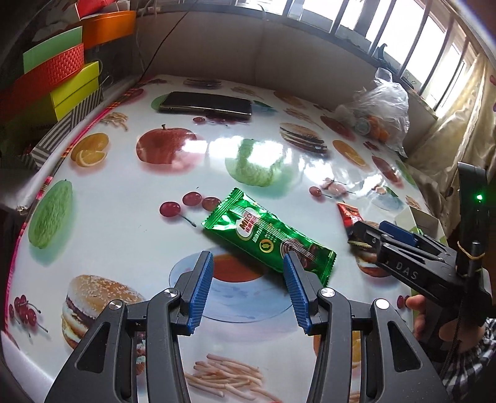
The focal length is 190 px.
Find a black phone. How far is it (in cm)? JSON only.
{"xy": [206, 104], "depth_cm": 29.5}
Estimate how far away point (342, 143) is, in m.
0.345
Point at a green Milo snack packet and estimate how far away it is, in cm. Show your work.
Location: (268, 237)
Edges: (259, 262), (283, 222)
Span in pixels = √((283 - 259)² + (262 - 222)²) = 47 px
Physical span ≈ 4.4 cm
Depth = focal length × physical span / span in pixels = 190 × 4.4 / 47 = 17.8 cm
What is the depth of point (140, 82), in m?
0.339
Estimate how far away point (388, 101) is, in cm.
32.5
